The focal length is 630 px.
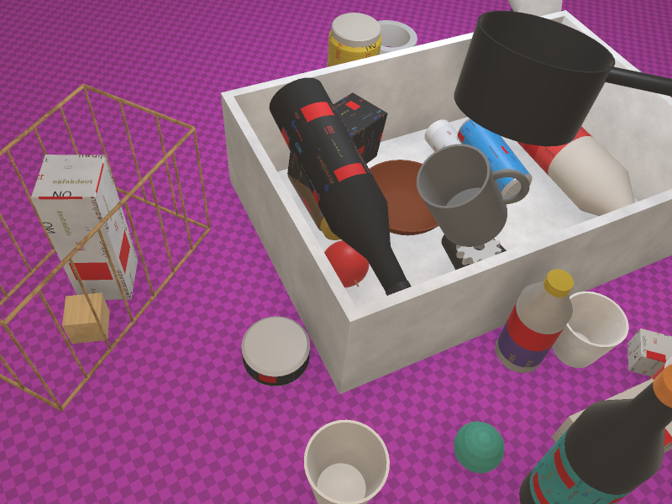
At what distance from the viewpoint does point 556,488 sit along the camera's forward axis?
62.2 centimetres

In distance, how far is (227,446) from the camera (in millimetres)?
731

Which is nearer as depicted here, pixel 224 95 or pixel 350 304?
pixel 350 304

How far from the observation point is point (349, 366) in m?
0.73

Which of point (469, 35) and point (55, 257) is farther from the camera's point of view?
point (469, 35)

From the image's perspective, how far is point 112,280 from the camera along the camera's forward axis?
810 mm

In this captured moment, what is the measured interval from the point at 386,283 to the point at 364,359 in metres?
0.10

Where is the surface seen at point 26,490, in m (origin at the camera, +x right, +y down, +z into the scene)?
(-0.339, 0.262, 0.688)

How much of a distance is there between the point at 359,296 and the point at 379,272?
0.15 m

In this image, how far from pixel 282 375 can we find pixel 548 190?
0.55m

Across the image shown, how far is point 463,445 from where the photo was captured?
2.302 ft

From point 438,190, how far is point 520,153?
316 mm

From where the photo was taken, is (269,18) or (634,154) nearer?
(634,154)

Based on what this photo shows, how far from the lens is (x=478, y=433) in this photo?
0.70m

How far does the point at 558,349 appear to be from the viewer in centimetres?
81.9

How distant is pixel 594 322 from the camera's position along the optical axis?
82.9 centimetres

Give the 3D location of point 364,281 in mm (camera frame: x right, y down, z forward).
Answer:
(40, 42, 884)

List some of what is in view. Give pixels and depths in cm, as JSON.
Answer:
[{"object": "cup", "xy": [346, 463], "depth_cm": 72.2}, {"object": "bottle", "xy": [536, 322], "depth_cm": 72.7}, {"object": "box", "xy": [76, 212], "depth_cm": 70.5}]
